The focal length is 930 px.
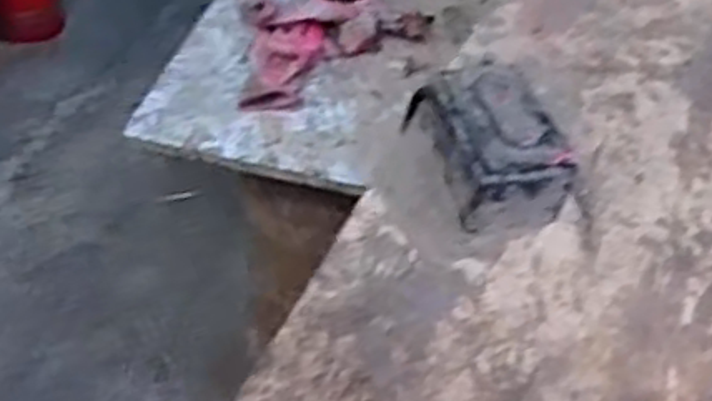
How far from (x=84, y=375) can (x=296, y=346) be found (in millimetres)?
1018

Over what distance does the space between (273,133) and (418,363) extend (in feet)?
2.088

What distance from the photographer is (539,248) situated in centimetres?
63.8

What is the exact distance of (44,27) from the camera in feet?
6.738

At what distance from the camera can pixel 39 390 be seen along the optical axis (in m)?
1.501

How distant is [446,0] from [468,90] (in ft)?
2.366

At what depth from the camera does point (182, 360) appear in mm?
1531

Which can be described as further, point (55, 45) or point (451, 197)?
point (55, 45)

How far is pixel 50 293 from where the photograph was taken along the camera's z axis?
1628 millimetres

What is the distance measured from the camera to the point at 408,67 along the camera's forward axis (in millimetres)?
1223

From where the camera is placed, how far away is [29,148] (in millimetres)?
1880

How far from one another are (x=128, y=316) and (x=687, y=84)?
3.824 feet

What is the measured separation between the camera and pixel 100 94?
1.977m

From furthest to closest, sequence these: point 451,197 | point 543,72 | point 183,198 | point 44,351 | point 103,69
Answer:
1. point 103,69
2. point 183,198
3. point 44,351
4. point 543,72
5. point 451,197

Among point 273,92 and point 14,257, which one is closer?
point 273,92

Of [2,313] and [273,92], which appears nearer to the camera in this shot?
[273,92]

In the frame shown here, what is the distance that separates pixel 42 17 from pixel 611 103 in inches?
63.32

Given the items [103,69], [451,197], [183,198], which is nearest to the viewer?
[451,197]

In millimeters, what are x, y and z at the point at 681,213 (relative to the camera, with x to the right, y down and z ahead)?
(236, 10, 662)

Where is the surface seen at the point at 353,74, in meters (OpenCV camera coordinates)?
(-0.003, -0.167, 1.239)

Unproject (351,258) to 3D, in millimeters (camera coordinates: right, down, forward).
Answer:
(-3, 39, 625)

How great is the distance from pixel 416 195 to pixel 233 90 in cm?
60.9

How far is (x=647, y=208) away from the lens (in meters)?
0.664
